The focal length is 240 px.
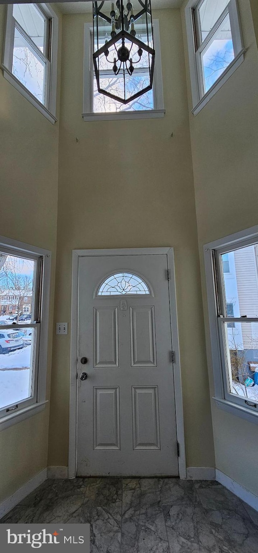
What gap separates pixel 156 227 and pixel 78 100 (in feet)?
5.64

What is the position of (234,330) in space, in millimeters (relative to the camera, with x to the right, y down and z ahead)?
(892, 461, 2033)

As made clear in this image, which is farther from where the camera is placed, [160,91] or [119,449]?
[160,91]

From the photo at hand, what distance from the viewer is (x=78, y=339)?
2252 mm

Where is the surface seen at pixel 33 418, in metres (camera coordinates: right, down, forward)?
(-0.81, 1.20, 2.04)

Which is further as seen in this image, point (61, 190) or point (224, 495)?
point (61, 190)

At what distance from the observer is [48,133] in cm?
247

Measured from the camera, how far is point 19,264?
2080 mm

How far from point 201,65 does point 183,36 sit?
54cm

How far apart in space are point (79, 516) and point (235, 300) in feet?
6.42

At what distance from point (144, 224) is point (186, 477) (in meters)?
2.28

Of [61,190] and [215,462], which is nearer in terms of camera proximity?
[215,462]

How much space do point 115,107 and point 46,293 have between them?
7.04ft

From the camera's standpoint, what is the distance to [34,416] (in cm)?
204

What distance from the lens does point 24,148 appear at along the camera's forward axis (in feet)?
7.11

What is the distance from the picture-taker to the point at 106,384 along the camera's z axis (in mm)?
2178

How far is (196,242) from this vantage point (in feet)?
7.72

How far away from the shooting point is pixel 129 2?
1.37 meters

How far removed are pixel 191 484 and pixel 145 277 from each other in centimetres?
177

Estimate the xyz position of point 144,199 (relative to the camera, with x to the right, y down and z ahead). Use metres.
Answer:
(0.15, -0.78, 2.46)

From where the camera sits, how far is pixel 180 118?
2568 millimetres
